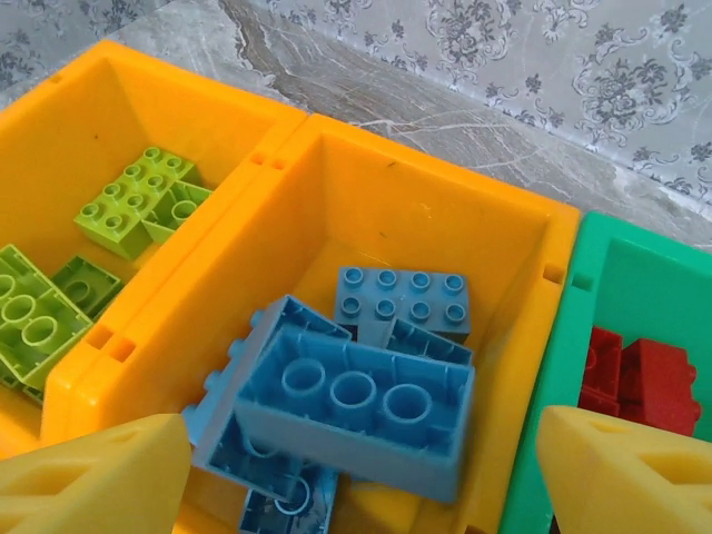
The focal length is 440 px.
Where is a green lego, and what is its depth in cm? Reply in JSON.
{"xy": [109, 219], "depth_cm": 22.5}
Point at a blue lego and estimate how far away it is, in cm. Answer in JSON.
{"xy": [376, 414], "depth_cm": 13.5}
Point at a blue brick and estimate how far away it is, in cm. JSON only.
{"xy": [305, 514], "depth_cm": 15.5}
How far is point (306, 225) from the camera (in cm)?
20.9
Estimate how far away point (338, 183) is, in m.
0.202
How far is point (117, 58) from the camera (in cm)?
21.0
